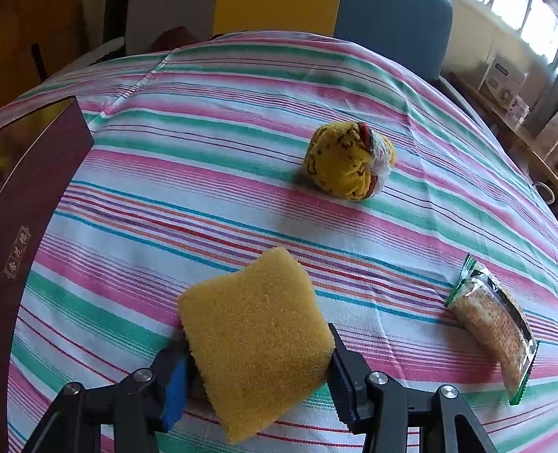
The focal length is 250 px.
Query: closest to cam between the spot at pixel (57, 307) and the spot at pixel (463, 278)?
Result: the spot at pixel (57, 307)
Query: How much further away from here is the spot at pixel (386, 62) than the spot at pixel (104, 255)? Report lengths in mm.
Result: 163 mm
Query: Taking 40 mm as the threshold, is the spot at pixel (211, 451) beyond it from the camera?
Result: yep
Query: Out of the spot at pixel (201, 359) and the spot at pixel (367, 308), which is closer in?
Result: the spot at pixel (201, 359)
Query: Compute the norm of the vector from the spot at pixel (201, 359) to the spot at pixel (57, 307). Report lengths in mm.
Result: 100 mm
